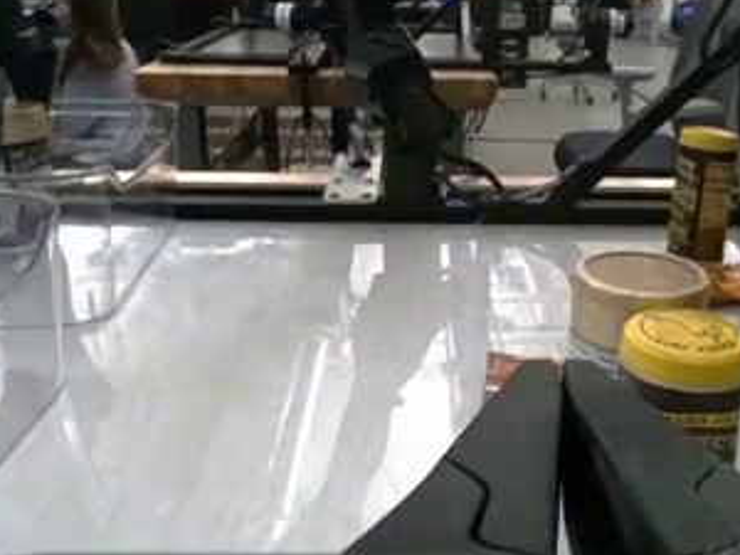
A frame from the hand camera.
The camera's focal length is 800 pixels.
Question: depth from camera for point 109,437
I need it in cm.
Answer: 43.8 cm

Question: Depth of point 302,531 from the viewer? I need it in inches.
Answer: 14.1 in

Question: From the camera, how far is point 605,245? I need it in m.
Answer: 0.688 m

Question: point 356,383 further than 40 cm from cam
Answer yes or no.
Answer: yes

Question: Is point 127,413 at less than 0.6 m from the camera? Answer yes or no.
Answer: yes

